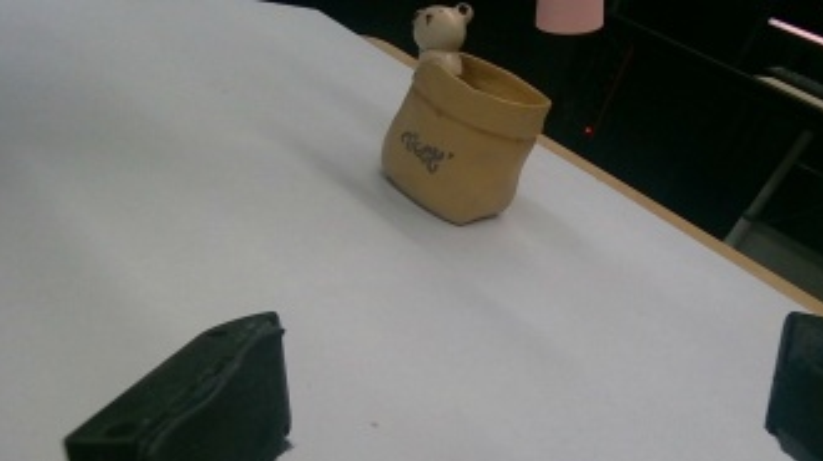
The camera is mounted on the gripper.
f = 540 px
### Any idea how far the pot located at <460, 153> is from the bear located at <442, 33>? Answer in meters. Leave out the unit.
0.06

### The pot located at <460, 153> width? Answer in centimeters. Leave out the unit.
8

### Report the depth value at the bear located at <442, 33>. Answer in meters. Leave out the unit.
0.28

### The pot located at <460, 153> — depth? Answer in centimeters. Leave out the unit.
29

